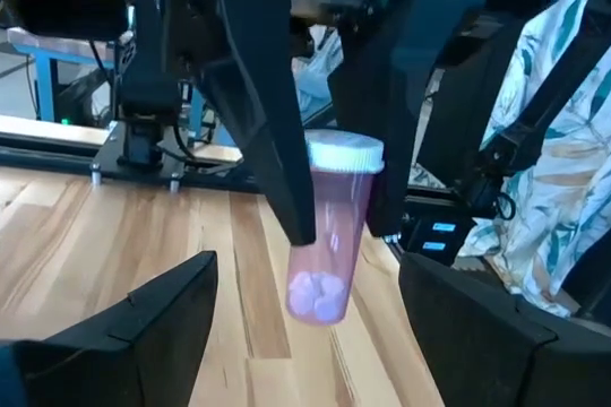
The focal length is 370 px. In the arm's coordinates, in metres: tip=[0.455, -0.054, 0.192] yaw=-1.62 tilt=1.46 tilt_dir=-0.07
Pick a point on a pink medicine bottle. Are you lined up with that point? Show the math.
Pink medicine bottle: pixel (328, 242)
Where the gripper would land if lowered vertically: (316, 270)
Offset right in the image: about 0.003 m
Offset up in the image: about 0.005 m
Image right, in the arm's axes = (cos(yaw), sin(yaw)) = (cos(-1.62), sin(-1.62)) = (-0.049, -0.999)
Image up, in the arm's axes = (-sin(yaw), cos(yaw)) = (0.999, -0.049)
Move = offset right * image right + offset up * image up = 0.003 * (-0.049, -0.999) + 0.005 * (0.999, -0.049) = (0.005, -0.003) m
Target = tip + move = (0.455, -0.054) + (0.005, -0.003) = (0.460, -0.057) m
Length of the move = sqrt(0.005^2 + (-0.003)^2) = 0.006 m
Lined up (within 0.02 m)? 0.006 < 0.02, so yes
